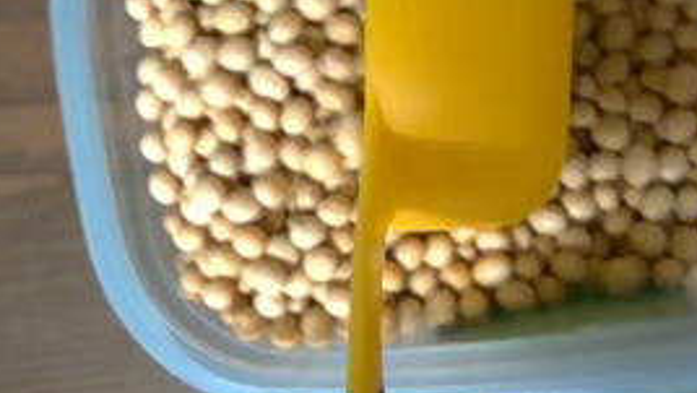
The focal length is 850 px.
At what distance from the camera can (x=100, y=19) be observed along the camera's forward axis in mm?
162

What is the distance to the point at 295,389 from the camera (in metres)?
0.155

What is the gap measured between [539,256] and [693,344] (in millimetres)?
35

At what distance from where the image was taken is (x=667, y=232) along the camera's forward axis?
16.6 cm

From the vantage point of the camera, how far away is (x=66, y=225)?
0.813ft

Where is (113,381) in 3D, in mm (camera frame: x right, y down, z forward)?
(-70, 55, 247)

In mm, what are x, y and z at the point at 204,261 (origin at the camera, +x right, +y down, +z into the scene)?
(-28, 13, 164)

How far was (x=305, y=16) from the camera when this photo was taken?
162 millimetres

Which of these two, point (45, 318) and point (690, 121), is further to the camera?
point (45, 318)

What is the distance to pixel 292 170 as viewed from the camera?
164 mm

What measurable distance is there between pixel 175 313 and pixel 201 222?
0.018m

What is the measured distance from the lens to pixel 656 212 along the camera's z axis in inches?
6.43

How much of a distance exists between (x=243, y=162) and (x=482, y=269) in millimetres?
50

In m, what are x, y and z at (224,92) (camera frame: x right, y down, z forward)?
(-0.024, -0.020, 0.162)

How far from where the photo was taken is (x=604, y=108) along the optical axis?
0.166 m

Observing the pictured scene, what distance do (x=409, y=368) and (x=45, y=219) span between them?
14.2 centimetres

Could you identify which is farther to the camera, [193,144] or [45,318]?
[45,318]

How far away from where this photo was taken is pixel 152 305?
0.161 metres

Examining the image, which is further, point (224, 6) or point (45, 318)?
point (45, 318)
